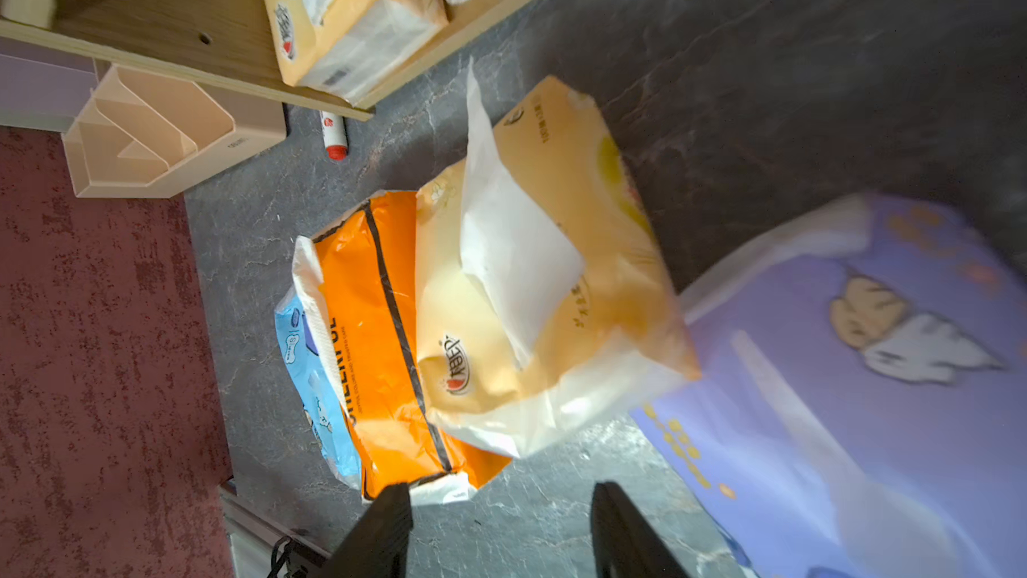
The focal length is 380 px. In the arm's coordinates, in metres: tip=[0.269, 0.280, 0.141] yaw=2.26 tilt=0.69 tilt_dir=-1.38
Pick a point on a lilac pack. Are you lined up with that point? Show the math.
Lilac pack: at (851, 440)
Going straight down, the gripper lands at: (562, 442)
Offset right in the picture ≈ 0.072 m
Offset up in the picture ≈ 0.012 m
Picture right, in the arm's axes = (cos(yaw), sin(yaw)) = (cos(2.26), sin(2.26)) = (-0.636, 0.772)
Picture up, in the arm's axes = (-sin(yaw), cos(yaw)) = (-0.772, -0.636)
Move = offset right · picture right + offset up · picture up = 0.072 · (-0.636, 0.772) + 0.012 · (-0.772, -0.636) = (-0.055, 0.048) m
Target = tip + move = (0.269, 0.280) + (-0.055, 0.048) = (0.214, 0.328) m
Distance to move = √((-0.055)² + 0.048²) = 0.073 m
Lined up (within 0.02 m)? 0.073 ≥ 0.02, so no
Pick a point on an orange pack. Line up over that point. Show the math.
Orange pack: at (356, 276)
Going straight down, the gripper lands at: (562, 442)
Offset right in the picture ≈ -0.120 m
Offset up in the picture ≈ 0.040 m
Picture right, in the arm's axes = (cos(yaw), sin(yaw)) = (cos(2.26), sin(2.26)) = (-0.636, 0.772)
Picture up, in the arm's axes = (-sin(yaw), cos(yaw)) = (-0.772, -0.636)
Move = offset right · picture right + offset up · picture up = -0.120 · (-0.636, 0.772) + 0.040 · (-0.772, -0.636) = (0.045, -0.118) m
Target = tip + move = (0.269, 0.280) + (0.045, -0.118) = (0.314, 0.162) m
Distance to move = √(0.045² + (-0.118)²) = 0.126 m
Lined up already (within 0.02 m)? 0.126 ≥ 0.02, so no
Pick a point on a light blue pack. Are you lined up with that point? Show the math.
Light blue pack: at (292, 328)
Going straight down, the gripper lands at: (562, 442)
Offset right in the picture ≈ -0.259 m
Offset up in the picture ≈ -0.014 m (measured parallel to the ground, though from here the point appears above the landing spot)
Picture right, in the arm's axes = (cos(yaw), sin(yaw)) = (cos(2.26), sin(2.26)) = (-0.636, 0.772)
Picture up, in the arm's axes = (-sin(yaw), cos(yaw)) = (-0.772, -0.636)
Move = offset right · picture right + offset up · picture up = -0.259 · (-0.636, 0.772) + (-0.014) · (-0.772, -0.636) = (0.176, -0.191) m
Target = tip + move = (0.269, 0.280) + (0.176, -0.191) = (0.445, 0.089) m
Distance to move = √(0.176² + (-0.191)²) = 0.260 m
Lined up (within 0.02 m)? 0.260 ≥ 0.02, so no
